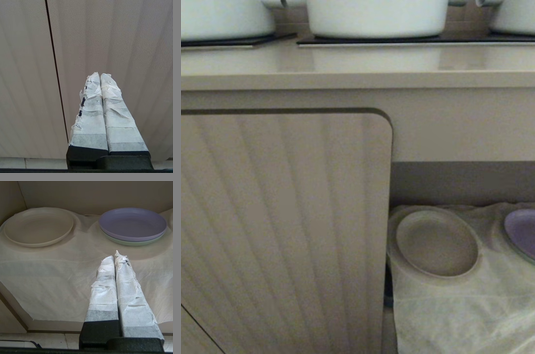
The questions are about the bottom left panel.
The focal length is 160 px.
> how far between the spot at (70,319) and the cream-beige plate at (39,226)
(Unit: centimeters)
I get 33.5 cm.
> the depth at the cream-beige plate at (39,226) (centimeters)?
Estimated at 50.2 cm.
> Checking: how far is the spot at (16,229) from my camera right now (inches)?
18.8 in from the camera.
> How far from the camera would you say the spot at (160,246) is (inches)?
Depth: 15.2 in.
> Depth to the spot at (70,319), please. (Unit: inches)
Close to 22.3 in.
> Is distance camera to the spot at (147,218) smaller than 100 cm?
Yes.
